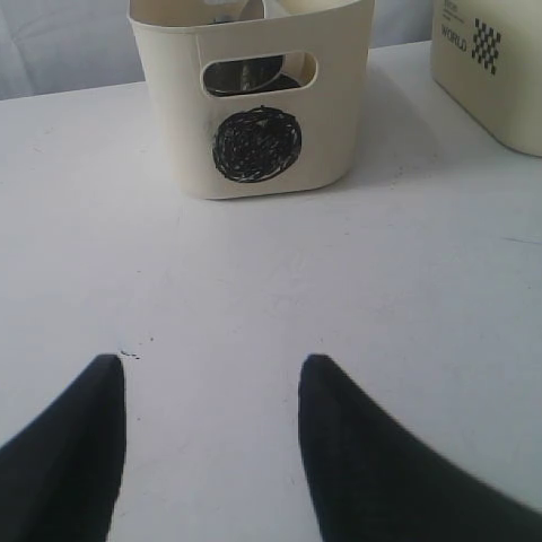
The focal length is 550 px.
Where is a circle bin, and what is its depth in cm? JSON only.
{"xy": [272, 141], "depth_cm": 38.7}
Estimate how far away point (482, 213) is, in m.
0.391
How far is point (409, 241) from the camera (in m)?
0.375
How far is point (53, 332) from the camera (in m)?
0.341
